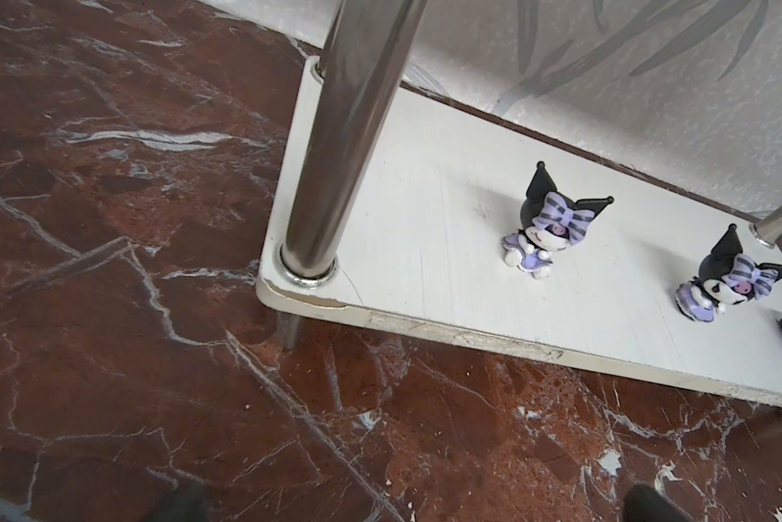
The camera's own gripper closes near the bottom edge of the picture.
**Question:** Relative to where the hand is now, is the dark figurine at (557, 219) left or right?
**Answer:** right

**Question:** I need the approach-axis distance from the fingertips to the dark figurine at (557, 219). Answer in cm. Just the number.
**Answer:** 16.8

